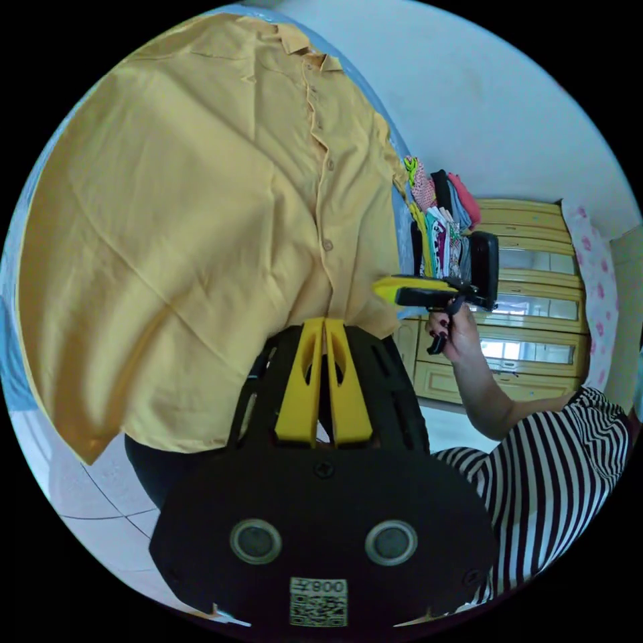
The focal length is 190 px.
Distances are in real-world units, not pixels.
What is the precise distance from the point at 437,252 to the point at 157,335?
698 mm

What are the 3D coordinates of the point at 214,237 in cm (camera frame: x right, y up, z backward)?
(-6.6, 5.4, -9.4)

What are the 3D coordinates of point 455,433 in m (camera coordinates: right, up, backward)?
(1.113, -0.893, -1.224)

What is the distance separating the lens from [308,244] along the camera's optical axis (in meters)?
0.152

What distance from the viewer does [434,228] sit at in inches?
20.60

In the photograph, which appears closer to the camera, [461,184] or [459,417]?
[461,184]

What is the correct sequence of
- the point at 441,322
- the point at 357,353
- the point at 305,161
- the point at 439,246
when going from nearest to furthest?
1. the point at 357,353
2. the point at 305,161
3. the point at 441,322
4. the point at 439,246

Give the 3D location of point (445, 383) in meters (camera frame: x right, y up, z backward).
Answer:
(0.993, -0.454, -1.317)

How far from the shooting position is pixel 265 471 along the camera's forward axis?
45 mm

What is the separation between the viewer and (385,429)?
62 mm

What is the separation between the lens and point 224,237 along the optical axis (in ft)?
0.325

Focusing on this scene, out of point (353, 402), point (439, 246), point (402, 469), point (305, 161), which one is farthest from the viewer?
point (439, 246)

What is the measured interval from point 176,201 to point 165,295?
0.181 feet

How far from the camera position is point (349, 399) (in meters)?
0.073

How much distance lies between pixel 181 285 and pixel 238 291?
37 mm

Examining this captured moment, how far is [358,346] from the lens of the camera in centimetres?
9.9

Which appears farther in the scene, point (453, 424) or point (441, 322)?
point (453, 424)

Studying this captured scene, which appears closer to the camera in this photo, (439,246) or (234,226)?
(234,226)

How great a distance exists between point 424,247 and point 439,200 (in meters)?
0.521

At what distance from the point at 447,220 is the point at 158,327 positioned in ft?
2.447

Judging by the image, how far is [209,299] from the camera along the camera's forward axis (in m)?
0.101

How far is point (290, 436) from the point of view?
6.1cm

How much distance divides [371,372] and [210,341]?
0.310 ft
